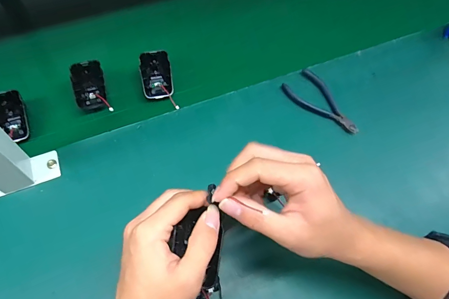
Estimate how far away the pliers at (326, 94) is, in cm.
43.6
